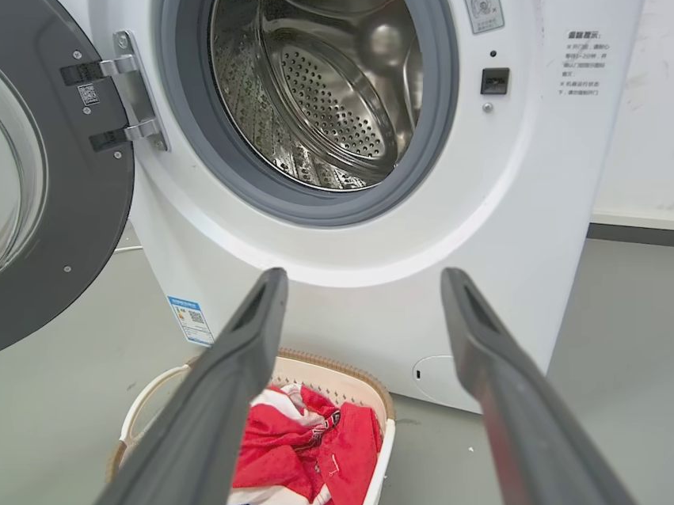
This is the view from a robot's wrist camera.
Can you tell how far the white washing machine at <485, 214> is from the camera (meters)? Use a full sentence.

The estimated depth of the white washing machine at <485, 214> from the camera is 0.388 m.

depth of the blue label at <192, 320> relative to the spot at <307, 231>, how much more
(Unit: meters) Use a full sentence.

How much farther the blue label at <192, 320> is than the spot at <307, 231> from the camera: 0.198 m.

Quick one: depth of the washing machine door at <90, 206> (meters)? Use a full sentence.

From the viewpoint of this photo, the washing machine door at <90, 206> is 0.480 m away.

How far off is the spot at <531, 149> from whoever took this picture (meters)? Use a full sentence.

From the lens, the spot at <531, 149> is about 0.335 m away.

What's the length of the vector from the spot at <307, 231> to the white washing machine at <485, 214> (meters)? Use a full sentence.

The distance separating the spot at <307, 231> and the white washing machine at <485, 214> is roughly 0.225 m.

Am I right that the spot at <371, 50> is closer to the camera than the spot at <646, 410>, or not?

nope

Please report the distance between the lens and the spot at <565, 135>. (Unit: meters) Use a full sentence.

From the viewpoint of this photo, the spot at <565, 135> is 0.319 m away.

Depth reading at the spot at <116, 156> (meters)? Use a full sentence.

The z-distance from the camera to the spot at <116, 156> is 0.483 m.

